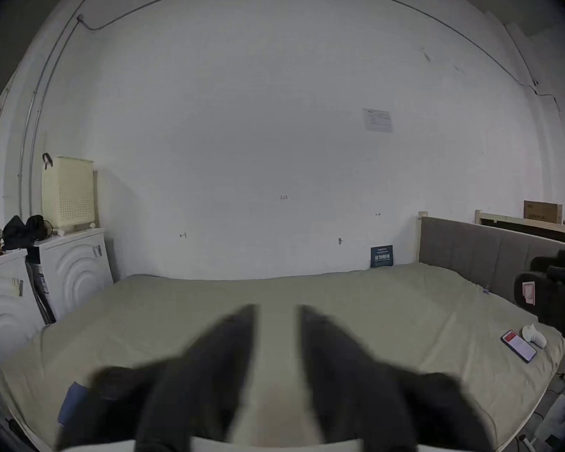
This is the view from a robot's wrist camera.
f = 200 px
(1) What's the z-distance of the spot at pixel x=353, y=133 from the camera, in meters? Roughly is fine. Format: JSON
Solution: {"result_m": 1.13}
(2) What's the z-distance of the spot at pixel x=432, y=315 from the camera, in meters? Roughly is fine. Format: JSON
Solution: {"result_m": 0.56}
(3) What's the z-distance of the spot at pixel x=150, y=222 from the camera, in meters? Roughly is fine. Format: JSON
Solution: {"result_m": 1.13}
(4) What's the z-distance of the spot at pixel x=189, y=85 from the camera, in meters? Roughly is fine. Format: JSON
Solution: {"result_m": 1.03}
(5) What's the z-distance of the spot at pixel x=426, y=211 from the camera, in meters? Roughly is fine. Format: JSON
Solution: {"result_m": 1.17}
